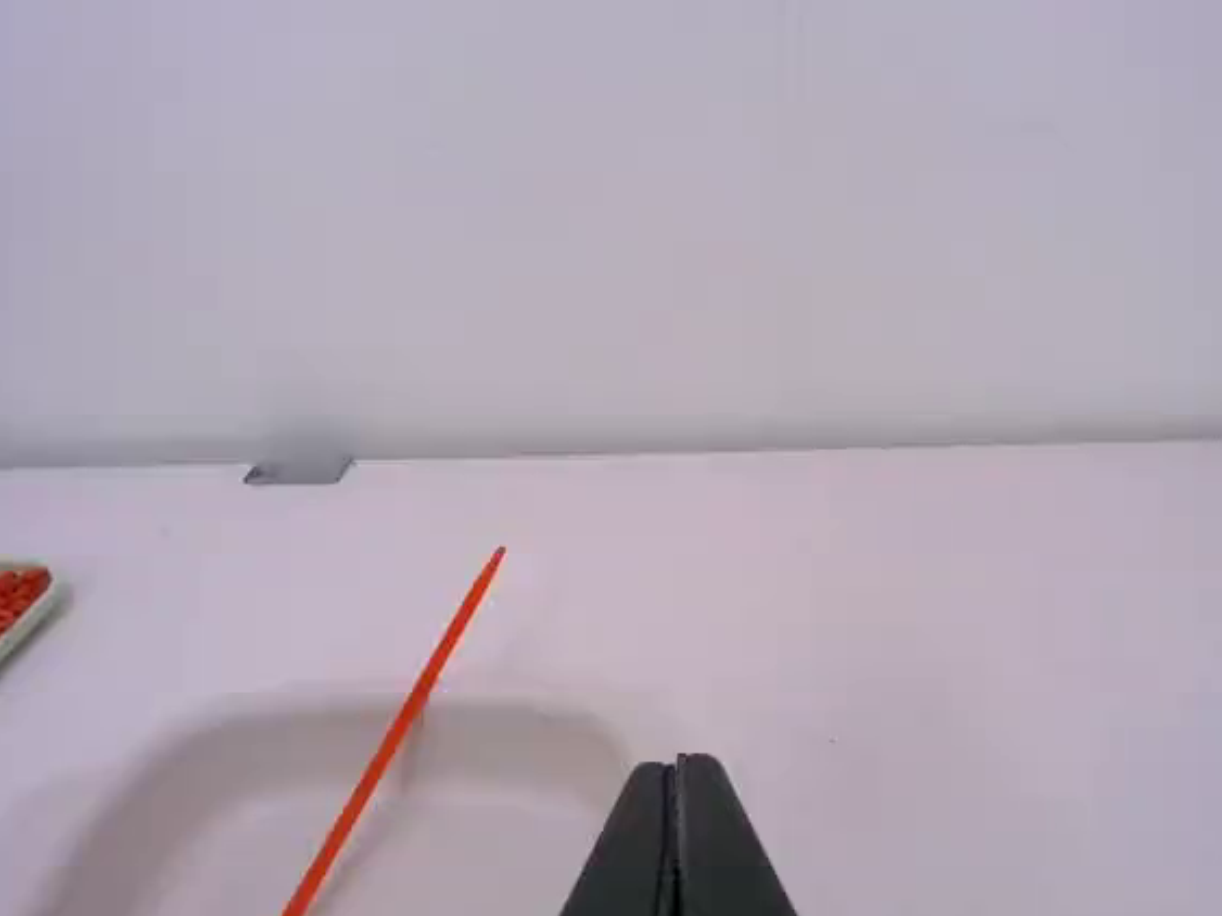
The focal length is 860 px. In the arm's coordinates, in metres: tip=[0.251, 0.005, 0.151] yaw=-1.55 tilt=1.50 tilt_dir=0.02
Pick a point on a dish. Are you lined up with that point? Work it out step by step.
Dish: pixel (111, 832)
Spot straight below the gripper: below the picture
Error right in the picture: about -0.193 m
Error up in the picture: about 0.123 m
Picture right, in the arm's axes = (cos(yaw), sin(yaw)) = (cos(-1.55), sin(-1.55)) = (0.021, -1.000)
Picture up, in the arm's axes = (-sin(yaw), cos(yaw)) = (1.000, 0.021)
Move = error right * picture right + error up * picture up = -0.193 * (0.021, -1.000) + 0.123 * (1.000, 0.021) = (0.119, 0.196) m
Goal = tip + move = (0.251, 0.005) + (0.119, 0.196) = (0.370, 0.201) m
Distance to move = sqrt(0.119^2 + 0.196^2) = 0.229 m
Lined up (within 0.02 m)? 0.229 >= 0.02, so no
